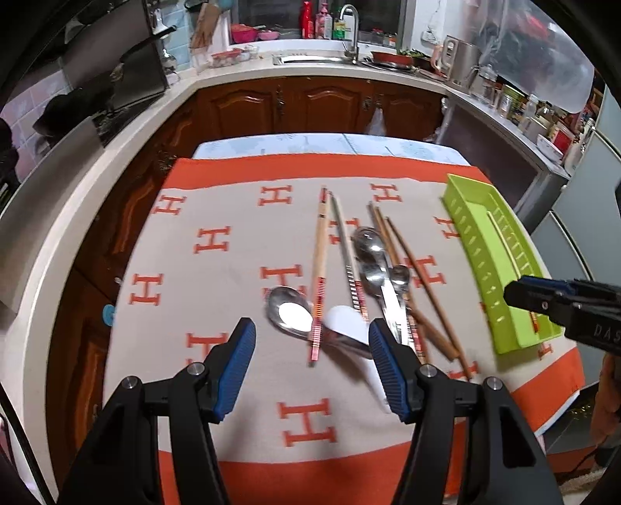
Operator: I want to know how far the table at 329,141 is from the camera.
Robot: Its depth is about 47.7 centimeters.
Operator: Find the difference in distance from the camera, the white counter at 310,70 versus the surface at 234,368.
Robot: Approximately 61.6 centimeters.
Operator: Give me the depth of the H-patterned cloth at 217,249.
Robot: Depth: 29.0 centimeters.
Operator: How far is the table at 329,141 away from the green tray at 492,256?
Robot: About 39.9 centimeters apart.
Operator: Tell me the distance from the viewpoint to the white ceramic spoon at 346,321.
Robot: About 22.9 centimeters.
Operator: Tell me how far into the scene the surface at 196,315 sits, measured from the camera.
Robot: Looks like 23.7 centimeters.
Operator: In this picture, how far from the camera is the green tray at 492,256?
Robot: 24.0 centimeters.
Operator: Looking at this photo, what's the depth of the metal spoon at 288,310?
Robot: It's roughly 23.6 centimeters from the lens.
